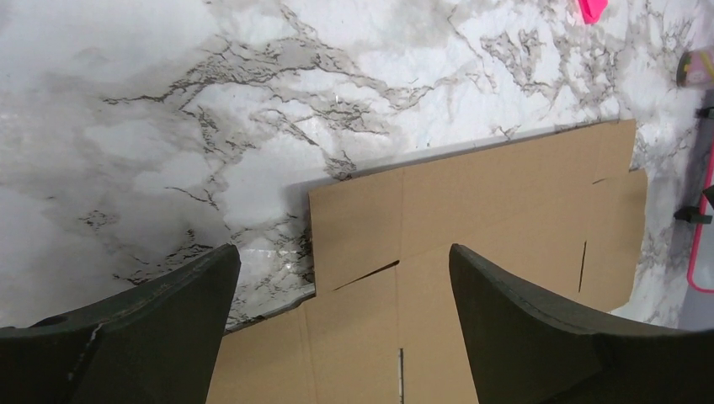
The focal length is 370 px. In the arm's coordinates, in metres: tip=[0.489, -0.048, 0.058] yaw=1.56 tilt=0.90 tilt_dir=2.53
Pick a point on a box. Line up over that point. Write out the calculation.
Box: at (536, 201)
Going straight down, the gripper lands at: (300, 233)
Gap right in the picture: about 0.209 m
Gap up in the picture: about -0.003 m
Picture right, in the arm's axes = (cos(yaw), sin(yaw)) = (cos(1.56), sin(1.56)) = (0.011, 1.000)
Picture up, in the arm's axes = (-sin(yaw), cos(yaw)) = (-1.000, 0.011)
Move = gap right * picture right + gap up * picture up = 0.209 * (0.011, 1.000) + (-0.003) * (-1.000, 0.011) = (0.005, 0.209) m
Goal = tip + move = (0.489, -0.048) + (0.005, 0.209) = (0.494, 0.161) m
Distance to move = sqrt(0.005^2 + 0.209^2) = 0.209 m
Lined up before the move (within 0.02 m)? 0.209 >= 0.02, so no
